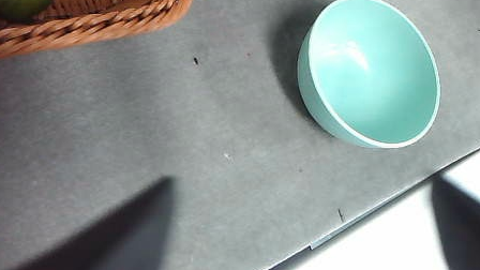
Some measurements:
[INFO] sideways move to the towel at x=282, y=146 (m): not in this picture
